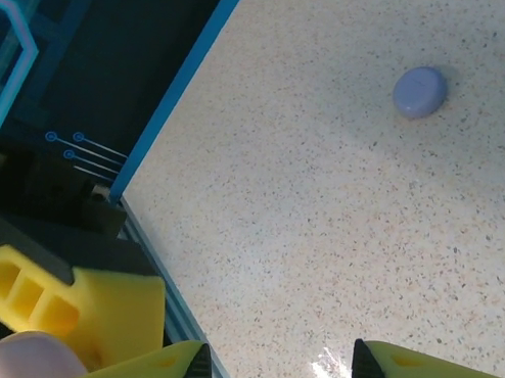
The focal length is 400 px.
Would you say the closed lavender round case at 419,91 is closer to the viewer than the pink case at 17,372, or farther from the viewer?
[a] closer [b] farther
b
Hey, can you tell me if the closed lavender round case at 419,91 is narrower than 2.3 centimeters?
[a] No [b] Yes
a
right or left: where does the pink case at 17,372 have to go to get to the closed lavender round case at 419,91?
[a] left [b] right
b
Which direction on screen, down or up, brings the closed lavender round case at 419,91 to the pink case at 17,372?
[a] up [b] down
b
